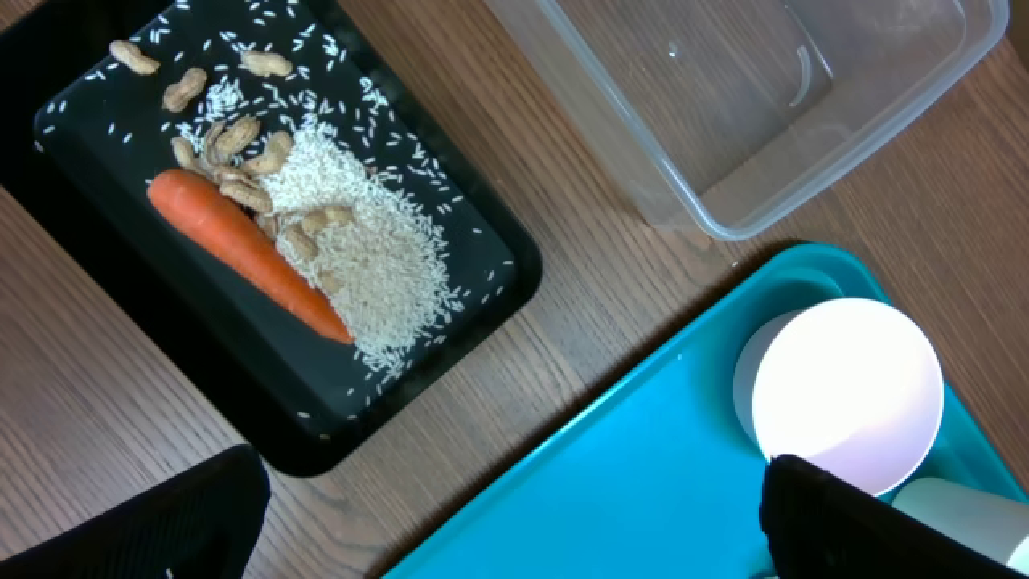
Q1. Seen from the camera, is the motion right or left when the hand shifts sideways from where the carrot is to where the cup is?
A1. right

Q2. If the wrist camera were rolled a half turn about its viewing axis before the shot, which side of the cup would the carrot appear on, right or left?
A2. right

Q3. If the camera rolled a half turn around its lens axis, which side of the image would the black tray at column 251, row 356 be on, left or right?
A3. right

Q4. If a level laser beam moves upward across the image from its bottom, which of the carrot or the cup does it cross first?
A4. the cup

